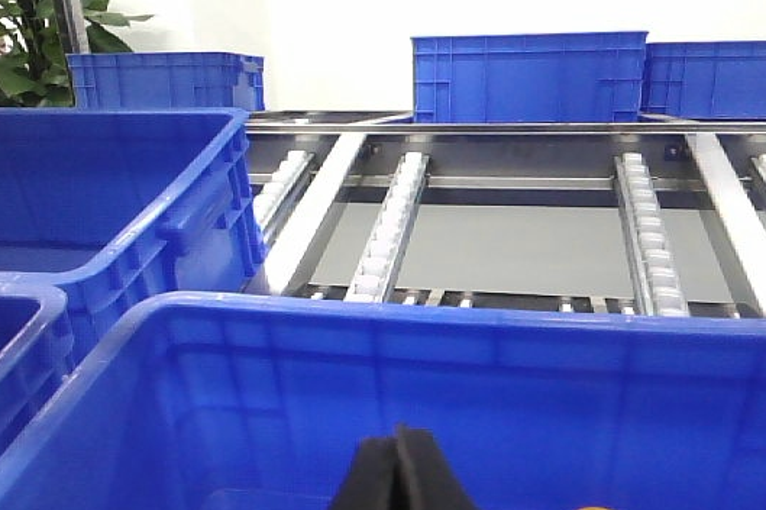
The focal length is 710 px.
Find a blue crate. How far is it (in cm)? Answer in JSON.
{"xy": [581, 77], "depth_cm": 136.4}
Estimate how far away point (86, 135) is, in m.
0.748
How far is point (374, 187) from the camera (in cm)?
106.3
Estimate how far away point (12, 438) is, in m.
0.390
